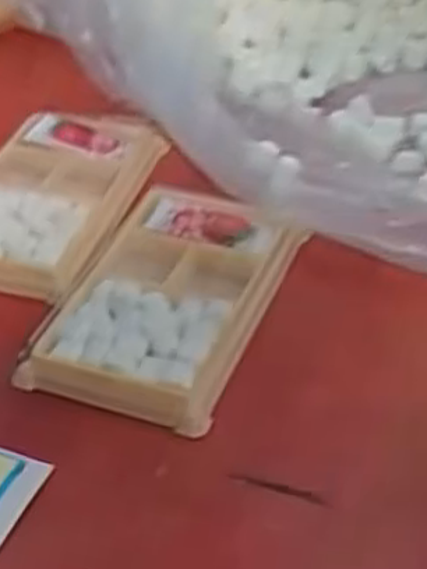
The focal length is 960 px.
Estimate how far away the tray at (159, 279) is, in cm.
40.8
